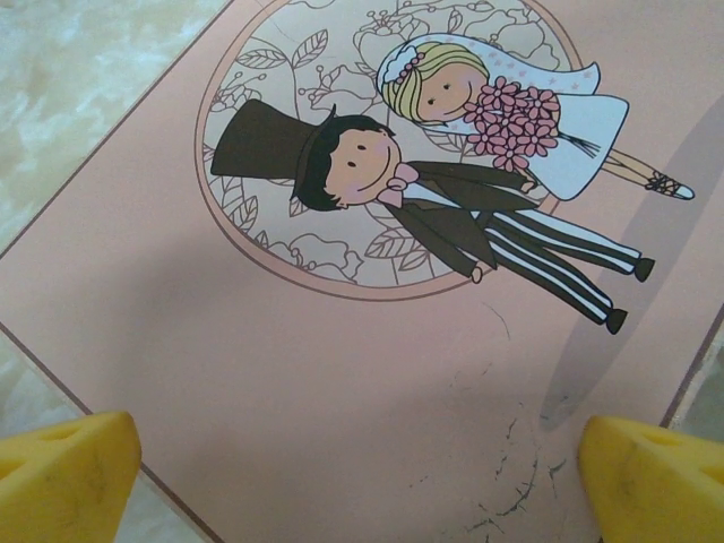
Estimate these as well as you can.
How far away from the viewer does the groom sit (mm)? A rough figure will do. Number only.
207
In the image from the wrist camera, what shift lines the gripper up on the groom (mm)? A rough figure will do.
50 right and 8 up
